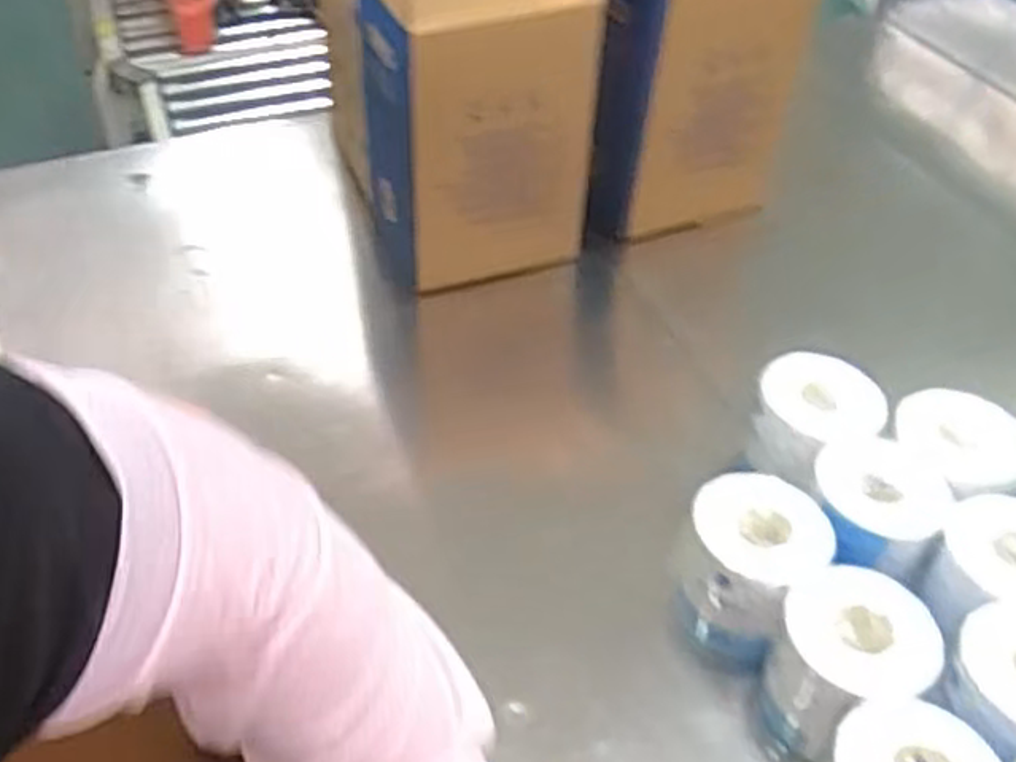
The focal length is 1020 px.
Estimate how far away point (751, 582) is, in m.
0.781
